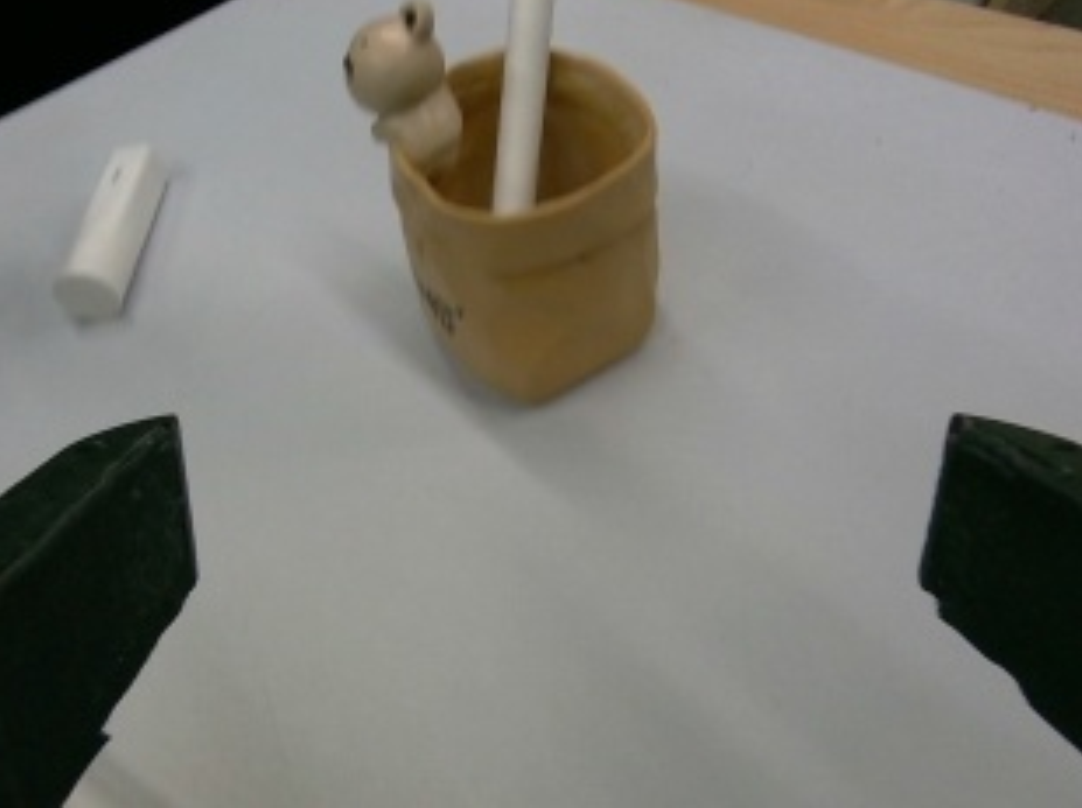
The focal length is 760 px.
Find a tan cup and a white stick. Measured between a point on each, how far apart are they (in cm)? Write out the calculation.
Tan cup: at (533, 278), depth ≈ 19.4 cm
White stick: at (530, 26), depth ≈ 20.8 cm
Gap across the image ≈ 7.1 cm
Depth gap = 20.8 − 19.4 = 1.4 cm
Distance = √(gap across the image² + depth gap²) = √(7.1² + 1.4²) = 7.2 cm
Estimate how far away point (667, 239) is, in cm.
27.5
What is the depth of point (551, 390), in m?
0.231
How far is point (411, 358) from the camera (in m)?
0.261
